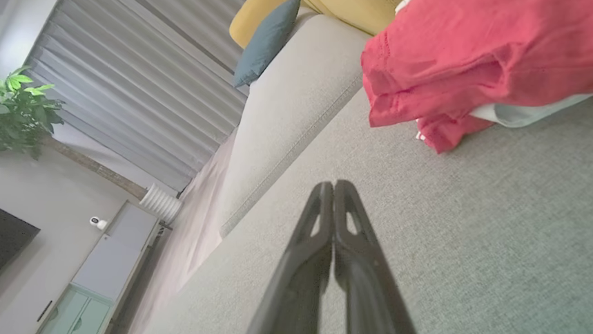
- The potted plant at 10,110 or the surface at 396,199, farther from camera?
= potted plant at 10,110
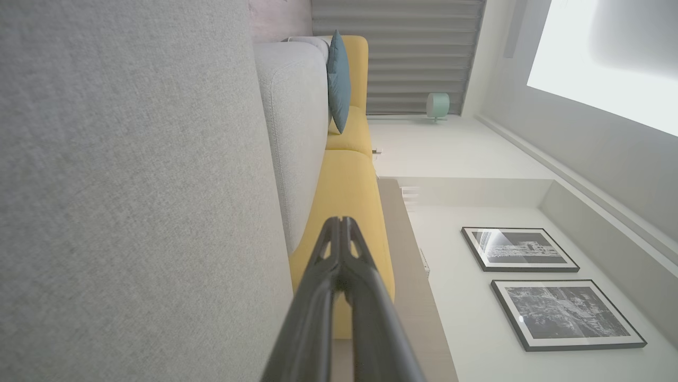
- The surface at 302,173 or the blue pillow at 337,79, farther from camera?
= blue pillow at 337,79
